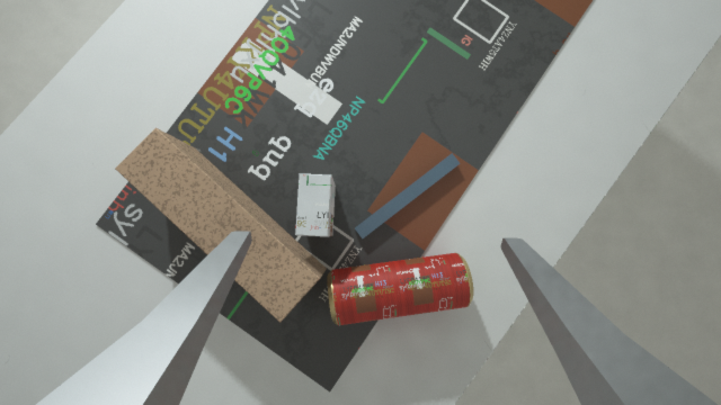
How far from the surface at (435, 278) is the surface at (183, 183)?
Around 24 cm

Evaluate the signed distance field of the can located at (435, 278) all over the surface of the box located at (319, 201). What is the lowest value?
Around 3 cm

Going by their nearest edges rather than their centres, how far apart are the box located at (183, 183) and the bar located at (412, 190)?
Around 5 cm

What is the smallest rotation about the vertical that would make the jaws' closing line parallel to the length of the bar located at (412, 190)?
Around 39 degrees

